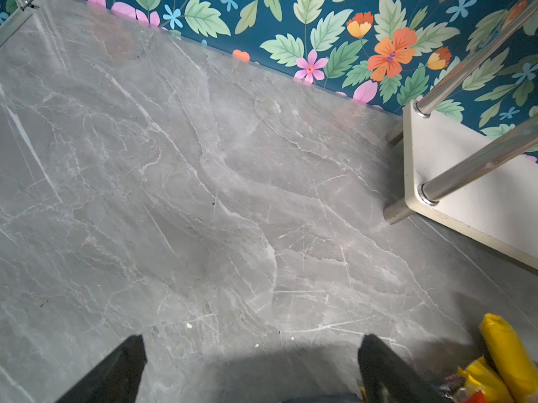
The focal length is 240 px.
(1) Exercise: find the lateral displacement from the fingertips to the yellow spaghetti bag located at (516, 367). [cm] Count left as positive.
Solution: -28.1
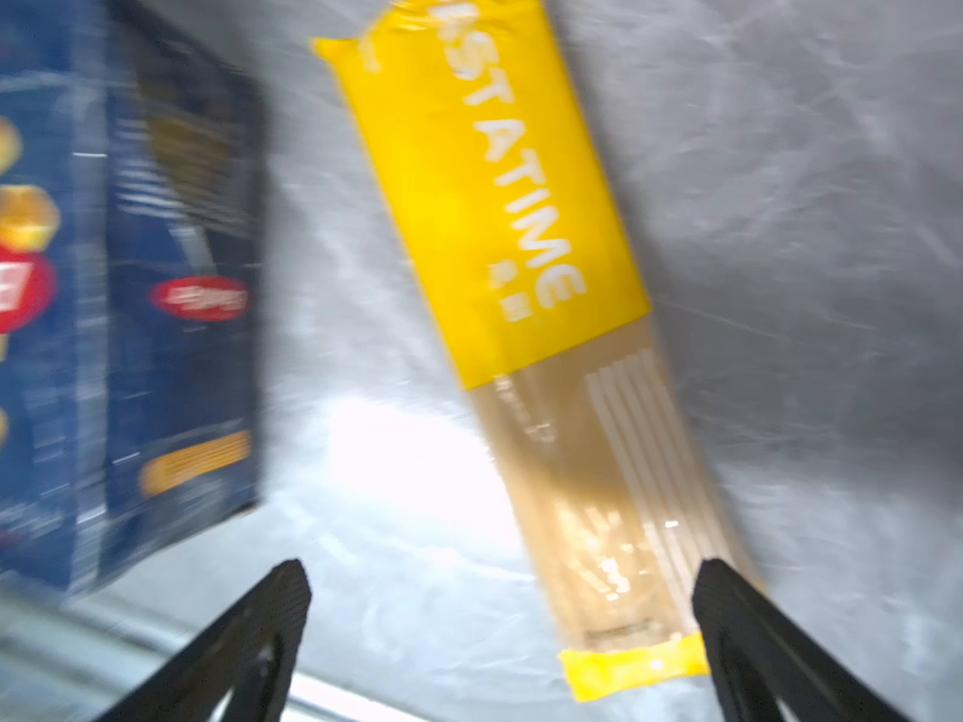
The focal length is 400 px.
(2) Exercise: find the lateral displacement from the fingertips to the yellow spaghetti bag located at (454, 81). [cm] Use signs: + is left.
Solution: 1.4
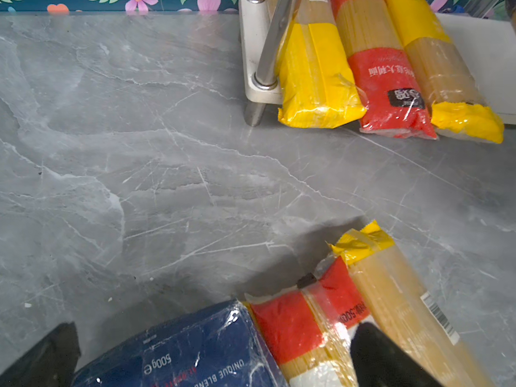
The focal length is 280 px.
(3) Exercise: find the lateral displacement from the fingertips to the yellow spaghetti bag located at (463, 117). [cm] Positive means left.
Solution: -25.7
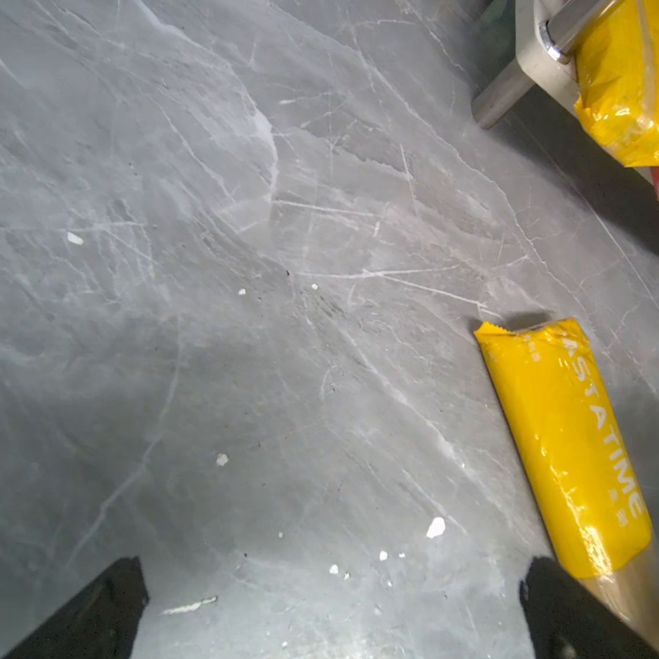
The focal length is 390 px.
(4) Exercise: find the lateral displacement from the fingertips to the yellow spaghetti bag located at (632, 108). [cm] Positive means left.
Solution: -17.4
